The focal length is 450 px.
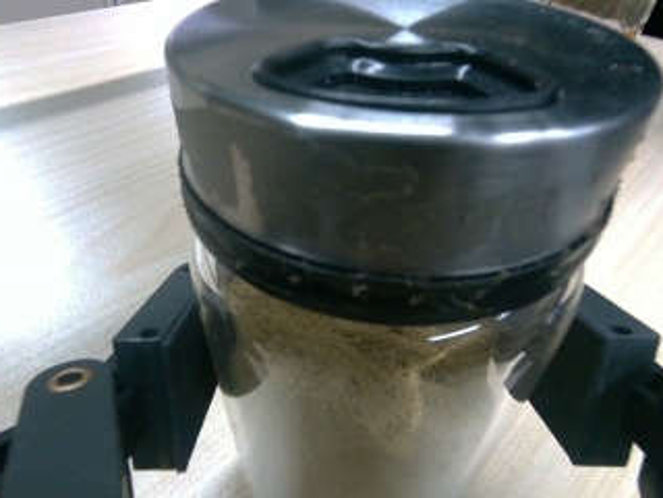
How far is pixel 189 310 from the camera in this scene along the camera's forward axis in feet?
0.245

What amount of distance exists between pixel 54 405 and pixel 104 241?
0.149 m

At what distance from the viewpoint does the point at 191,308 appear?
75 mm

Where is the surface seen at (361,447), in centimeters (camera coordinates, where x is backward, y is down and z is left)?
(-6.5, 2.9, -0.4)

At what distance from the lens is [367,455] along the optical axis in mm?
67

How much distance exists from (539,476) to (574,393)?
0.074 meters

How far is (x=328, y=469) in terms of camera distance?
0.071 meters

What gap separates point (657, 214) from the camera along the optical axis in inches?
9.10

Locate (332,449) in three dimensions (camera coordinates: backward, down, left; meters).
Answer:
(-0.067, 0.030, 0.000)

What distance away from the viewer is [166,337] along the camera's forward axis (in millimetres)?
67

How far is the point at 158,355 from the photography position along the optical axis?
66 millimetres

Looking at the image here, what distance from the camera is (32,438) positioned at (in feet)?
0.169

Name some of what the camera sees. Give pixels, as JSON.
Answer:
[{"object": "slick glass jar", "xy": [407, 312]}]

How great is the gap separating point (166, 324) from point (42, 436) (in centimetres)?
2.2

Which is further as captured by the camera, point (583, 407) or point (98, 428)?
point (583, 407)

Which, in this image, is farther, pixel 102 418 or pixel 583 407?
pixel 583 407

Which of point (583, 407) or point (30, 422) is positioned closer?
point (30, 422)
